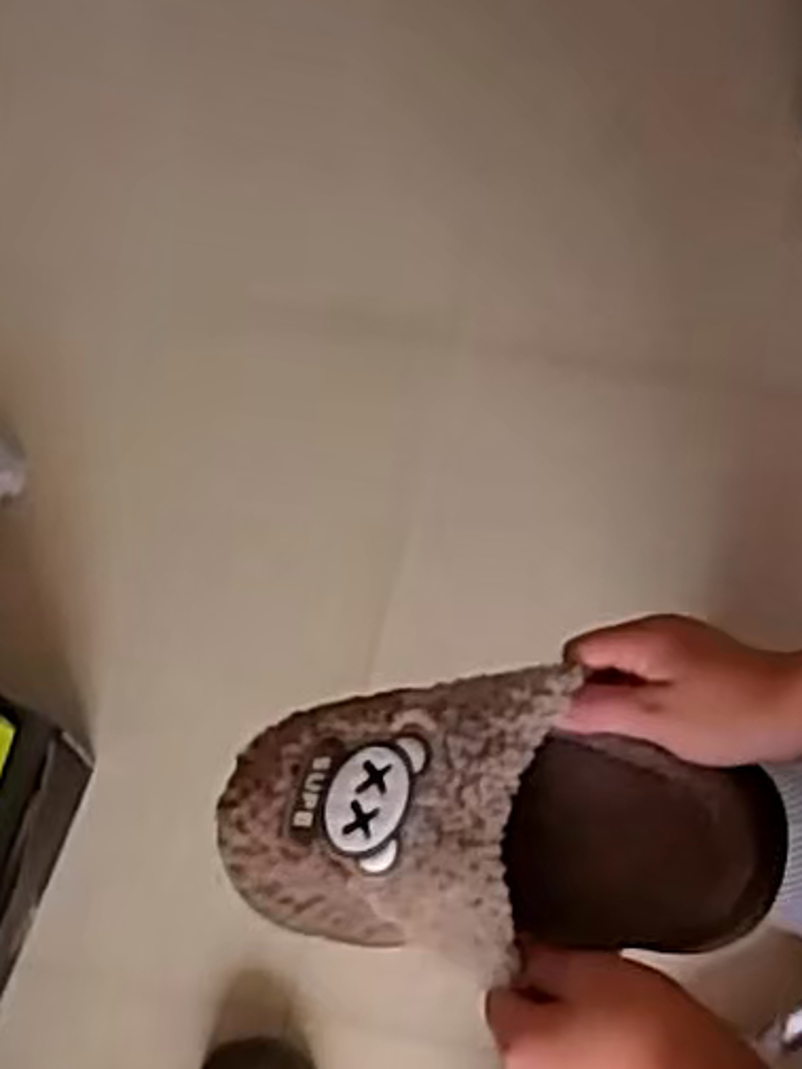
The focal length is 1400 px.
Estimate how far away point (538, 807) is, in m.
0.588
